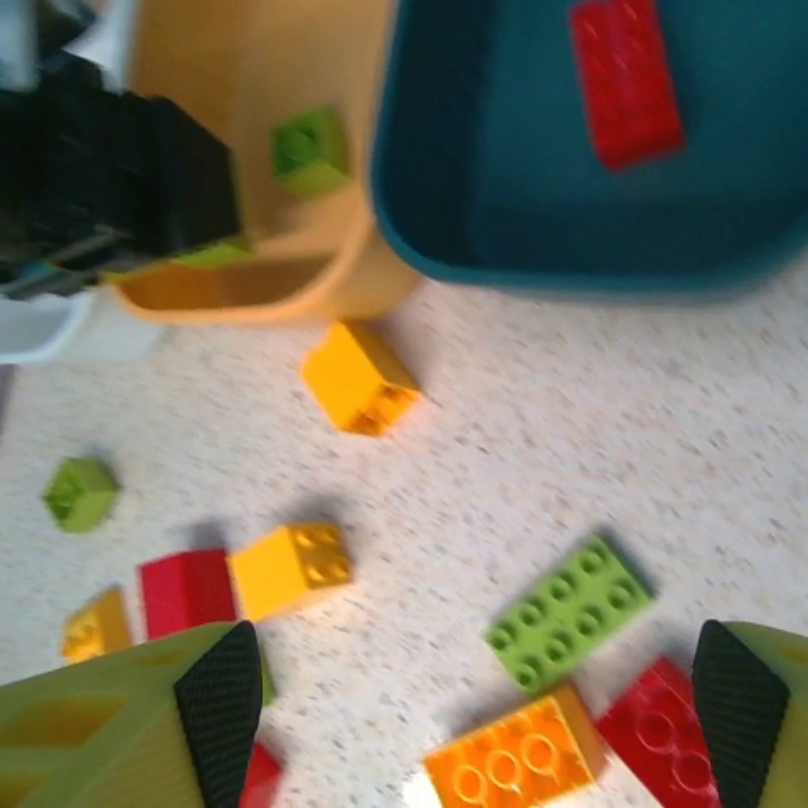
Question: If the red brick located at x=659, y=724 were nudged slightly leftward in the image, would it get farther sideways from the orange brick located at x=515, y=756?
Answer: No

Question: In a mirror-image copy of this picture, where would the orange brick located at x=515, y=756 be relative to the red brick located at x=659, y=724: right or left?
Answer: Right

